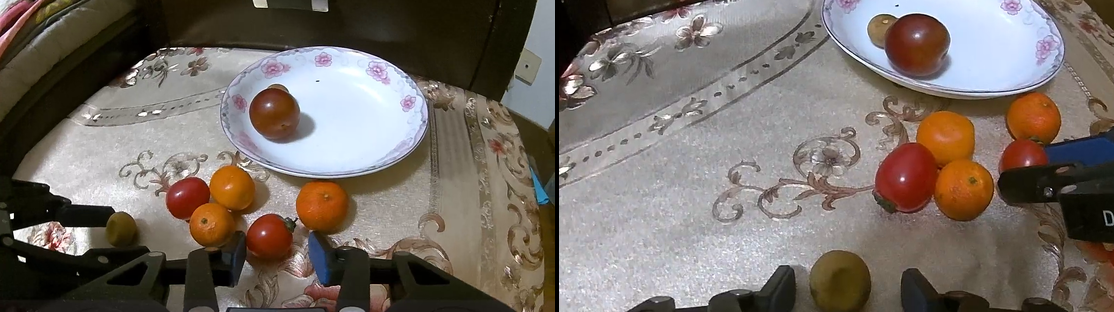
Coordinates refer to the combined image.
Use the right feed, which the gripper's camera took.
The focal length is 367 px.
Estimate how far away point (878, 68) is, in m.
0.202
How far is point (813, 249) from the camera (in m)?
0.177
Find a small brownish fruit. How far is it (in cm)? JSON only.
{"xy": [881, 29], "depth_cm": 23.8}
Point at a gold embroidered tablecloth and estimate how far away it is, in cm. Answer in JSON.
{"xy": [648, 183], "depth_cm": 19.4}
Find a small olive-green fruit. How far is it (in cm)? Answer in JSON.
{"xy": [840, 283], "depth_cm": 14.8}
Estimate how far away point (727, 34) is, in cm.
27.2
